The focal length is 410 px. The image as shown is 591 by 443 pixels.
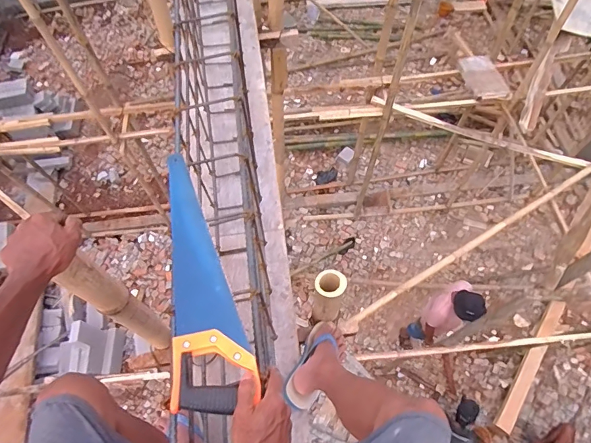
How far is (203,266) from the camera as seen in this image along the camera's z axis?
25.05 inches

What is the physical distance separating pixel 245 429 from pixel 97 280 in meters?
0.347

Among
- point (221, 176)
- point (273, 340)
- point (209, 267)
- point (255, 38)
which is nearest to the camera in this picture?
point (209, 267)

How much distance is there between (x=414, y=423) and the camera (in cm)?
56.9

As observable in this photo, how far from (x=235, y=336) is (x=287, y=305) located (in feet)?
1.789

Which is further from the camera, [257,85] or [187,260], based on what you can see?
[257,85]

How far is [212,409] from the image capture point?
532 millimetres

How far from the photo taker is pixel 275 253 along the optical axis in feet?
3.925

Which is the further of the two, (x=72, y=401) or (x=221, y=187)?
(x=221, y=187)

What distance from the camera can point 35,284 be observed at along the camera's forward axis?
0.476 metres

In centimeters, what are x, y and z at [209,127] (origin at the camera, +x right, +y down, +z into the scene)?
(-29.7, -32.3, 139.0)

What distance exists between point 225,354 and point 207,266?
0.144 metres

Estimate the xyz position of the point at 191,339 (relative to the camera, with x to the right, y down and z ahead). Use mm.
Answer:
(-150, 169, 576)

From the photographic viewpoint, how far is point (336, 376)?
34.99 inches

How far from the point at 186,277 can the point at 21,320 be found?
9.04 inches

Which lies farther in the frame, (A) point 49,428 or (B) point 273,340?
(B) point 273,340

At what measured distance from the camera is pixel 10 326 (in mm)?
417

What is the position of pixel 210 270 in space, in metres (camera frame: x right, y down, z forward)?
(-0.134, 0.077, 0.634)

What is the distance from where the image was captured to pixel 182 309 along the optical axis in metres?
0.599

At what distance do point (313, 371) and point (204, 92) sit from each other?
39.74 inches

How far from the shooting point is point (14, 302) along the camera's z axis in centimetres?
43.1

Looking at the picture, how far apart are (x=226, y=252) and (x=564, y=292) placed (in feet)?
4.511

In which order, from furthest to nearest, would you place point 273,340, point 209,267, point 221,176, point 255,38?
point 255,38
point 221,176
point 273,340
point 209,267
